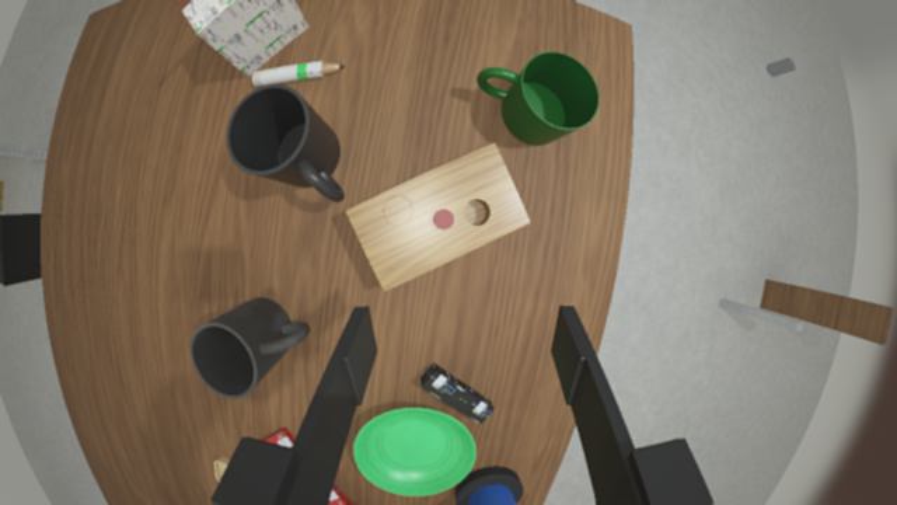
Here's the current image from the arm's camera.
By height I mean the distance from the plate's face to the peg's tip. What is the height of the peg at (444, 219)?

0.3 inches.

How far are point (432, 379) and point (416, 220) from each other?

6.2 inches.

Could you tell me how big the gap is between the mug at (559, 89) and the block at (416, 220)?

1.3 inches.

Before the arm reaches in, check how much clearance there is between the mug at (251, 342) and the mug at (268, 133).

4.5 inches.

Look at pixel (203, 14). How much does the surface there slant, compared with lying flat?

1 degree.

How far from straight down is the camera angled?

8 degrees.

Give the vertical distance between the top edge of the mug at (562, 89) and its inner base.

2.8 inches.

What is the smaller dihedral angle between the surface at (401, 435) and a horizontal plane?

0 degrees.

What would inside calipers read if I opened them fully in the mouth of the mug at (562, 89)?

2.9 inches.

